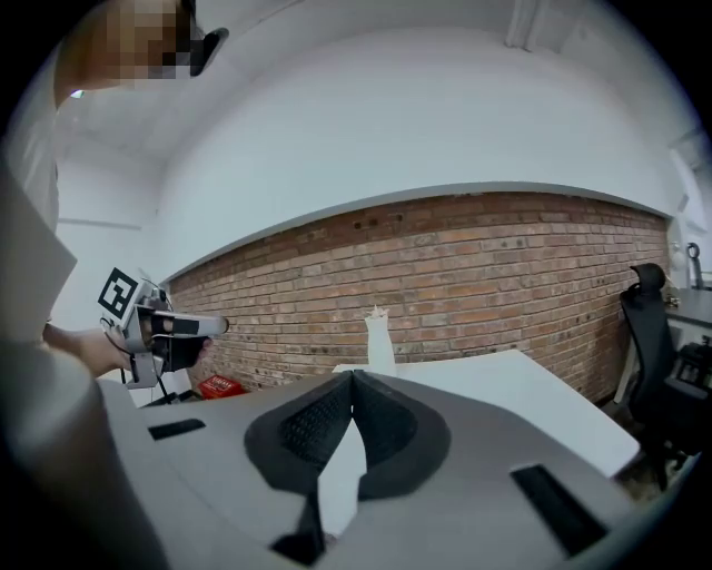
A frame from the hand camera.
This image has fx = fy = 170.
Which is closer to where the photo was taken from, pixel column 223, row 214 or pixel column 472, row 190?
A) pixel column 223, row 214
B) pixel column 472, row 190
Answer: B) pixel column 472, row 190
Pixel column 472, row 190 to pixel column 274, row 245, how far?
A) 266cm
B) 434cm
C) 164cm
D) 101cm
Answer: D) 101cm
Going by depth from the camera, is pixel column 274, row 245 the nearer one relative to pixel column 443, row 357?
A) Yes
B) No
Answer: B) No
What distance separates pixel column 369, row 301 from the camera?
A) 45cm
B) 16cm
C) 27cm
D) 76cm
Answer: D) 76cm
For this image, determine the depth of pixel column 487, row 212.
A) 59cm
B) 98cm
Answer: A) 59cm
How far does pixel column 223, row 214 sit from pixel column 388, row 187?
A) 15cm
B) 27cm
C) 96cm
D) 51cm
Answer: C) 96cm
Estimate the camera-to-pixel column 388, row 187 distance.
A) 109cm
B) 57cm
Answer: B) 57cm
